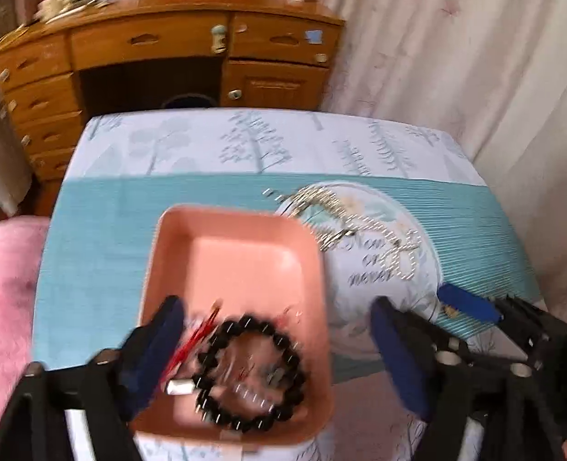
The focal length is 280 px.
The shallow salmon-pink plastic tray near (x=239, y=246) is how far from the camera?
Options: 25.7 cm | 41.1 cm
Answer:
25.7 cm
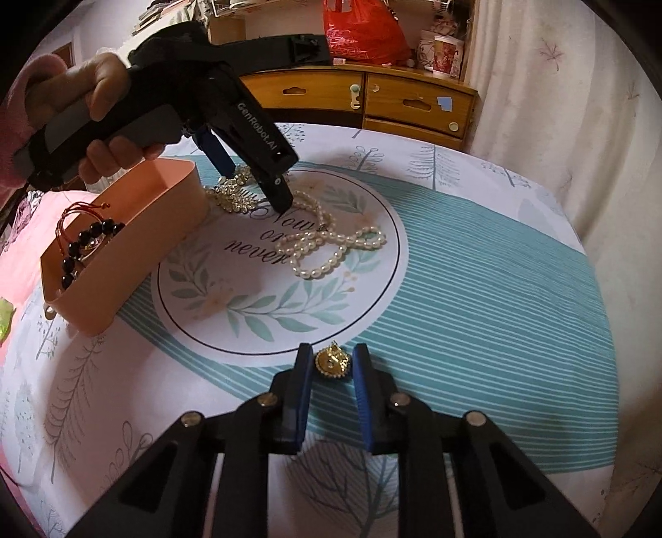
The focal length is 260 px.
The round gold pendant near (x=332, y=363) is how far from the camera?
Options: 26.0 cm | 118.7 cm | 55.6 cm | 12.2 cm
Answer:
12.2 cm
